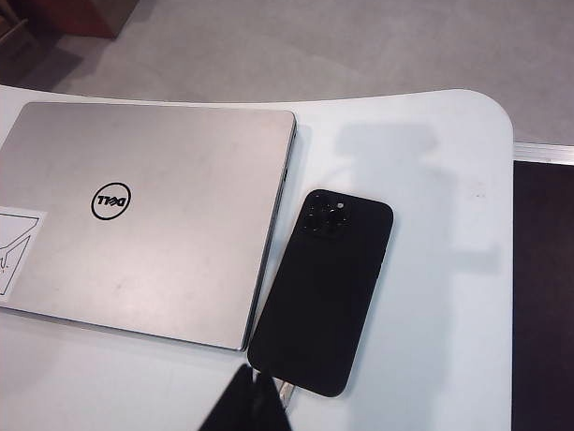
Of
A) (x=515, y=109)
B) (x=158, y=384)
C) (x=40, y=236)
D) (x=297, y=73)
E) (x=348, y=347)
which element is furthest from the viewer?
(x=297, y=73)

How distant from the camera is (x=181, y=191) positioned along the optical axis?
402mm

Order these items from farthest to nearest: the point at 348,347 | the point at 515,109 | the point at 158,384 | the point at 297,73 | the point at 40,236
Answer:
the point at 297,73 → the point at 515,109 → the point at 40,236 → the point at 158,384 → the point at 348,347

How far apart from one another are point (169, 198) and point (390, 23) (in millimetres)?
1231

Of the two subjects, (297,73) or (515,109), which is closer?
(515,109)

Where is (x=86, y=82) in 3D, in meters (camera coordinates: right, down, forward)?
(-0.722, -0.478, 1.564)

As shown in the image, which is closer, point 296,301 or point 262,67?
point 296,301

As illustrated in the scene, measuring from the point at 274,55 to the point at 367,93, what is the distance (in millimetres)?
358

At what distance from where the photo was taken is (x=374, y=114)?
0.417 metres

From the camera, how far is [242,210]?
38.0cm

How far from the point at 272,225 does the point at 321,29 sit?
124.0 cm

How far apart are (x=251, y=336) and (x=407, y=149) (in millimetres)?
218

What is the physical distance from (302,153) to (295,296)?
5.79 inches

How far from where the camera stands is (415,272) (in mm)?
344

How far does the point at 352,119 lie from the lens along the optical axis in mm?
420

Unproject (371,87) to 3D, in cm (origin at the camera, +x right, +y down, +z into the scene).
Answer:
(25.5, -38.7, 128.8)

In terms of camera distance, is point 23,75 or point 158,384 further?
point 23,75

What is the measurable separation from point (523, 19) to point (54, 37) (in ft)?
5.571

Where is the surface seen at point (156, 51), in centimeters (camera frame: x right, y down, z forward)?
(-46.9, -59.3, 155.8)

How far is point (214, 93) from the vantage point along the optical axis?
141.3 centimetres

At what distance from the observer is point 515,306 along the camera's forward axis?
0.468 metres

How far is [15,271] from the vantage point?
0.402m

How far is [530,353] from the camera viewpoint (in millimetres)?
443
